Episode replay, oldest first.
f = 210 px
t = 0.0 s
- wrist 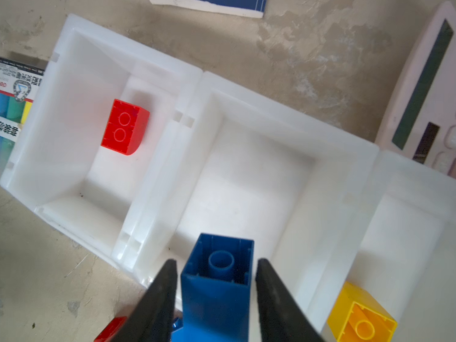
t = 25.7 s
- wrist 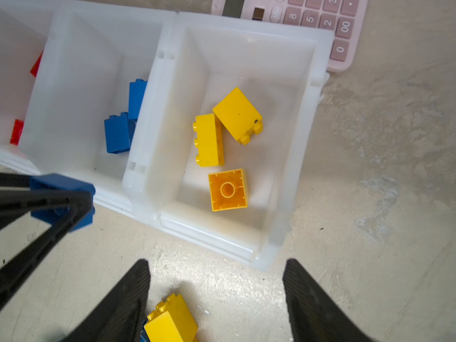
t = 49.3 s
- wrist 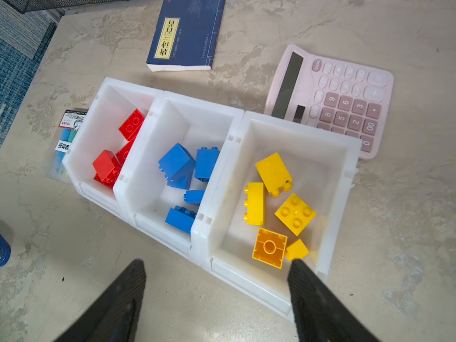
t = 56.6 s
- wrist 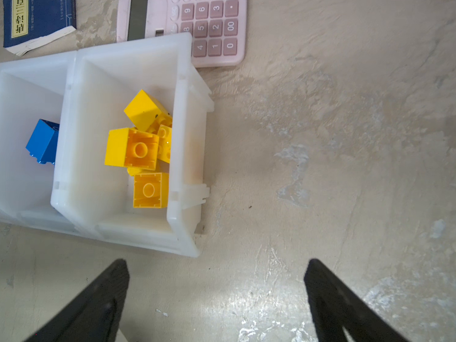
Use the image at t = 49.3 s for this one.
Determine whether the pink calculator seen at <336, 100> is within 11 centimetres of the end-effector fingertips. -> no
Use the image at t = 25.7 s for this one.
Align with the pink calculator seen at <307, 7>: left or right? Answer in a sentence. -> The lateral correction needed for the pink calculator seen at <307, 7> is to the right.
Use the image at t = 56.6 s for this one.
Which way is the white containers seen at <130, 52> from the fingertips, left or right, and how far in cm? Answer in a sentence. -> The horizontal offset in the image from the tool tip to the white containers seen at <130, 52> is 7.4 centimetres to the left.
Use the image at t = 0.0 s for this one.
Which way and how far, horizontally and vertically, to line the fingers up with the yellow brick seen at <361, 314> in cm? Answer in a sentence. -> The lateral and vertical move bringing the gripper in line with the yellow brick seen at <361, 314> is 10.9 centimetres to the right and 8.1 centimetres down.
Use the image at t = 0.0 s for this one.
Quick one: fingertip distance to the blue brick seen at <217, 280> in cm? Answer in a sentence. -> The gap between the jaw tips and the blue brick seen at <217, 280> is about 0.8 centimetres.
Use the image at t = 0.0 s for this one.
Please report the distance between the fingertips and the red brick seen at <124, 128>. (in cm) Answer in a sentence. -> Measured at the fingertips, my distance to the red brick seen at <124, 128> is 16.6 centimetres.
